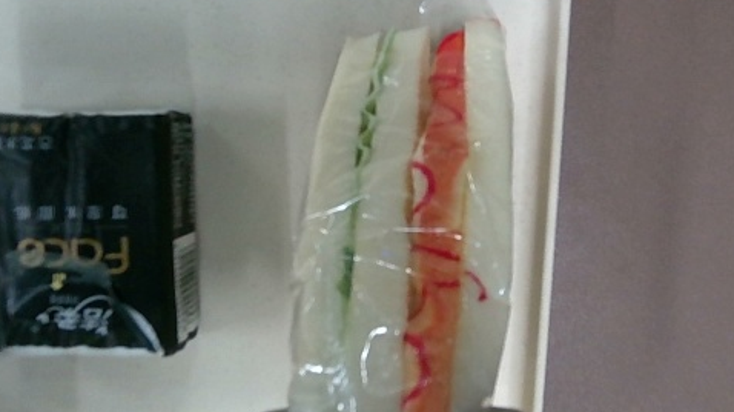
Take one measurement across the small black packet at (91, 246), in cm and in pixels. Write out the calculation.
Physical size ≈ 6.8 cm
Endpoints: (90, 115), (92, 348)
Size in pixels = √((92 - 90)² + (348 - 115)²) = 233 px
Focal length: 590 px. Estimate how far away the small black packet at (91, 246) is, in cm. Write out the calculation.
Distance = focal length × physical size / size in pixels = 590 × 6.8 / 233 = 17.2 cm
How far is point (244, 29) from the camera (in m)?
0.196
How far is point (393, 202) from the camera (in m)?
0.134
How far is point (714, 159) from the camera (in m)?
0.211
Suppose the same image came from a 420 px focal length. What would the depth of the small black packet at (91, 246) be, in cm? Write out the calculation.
Distance = focal length × physical size / size in pixels = 420 × 6.8 / 233 = 12.3 cm
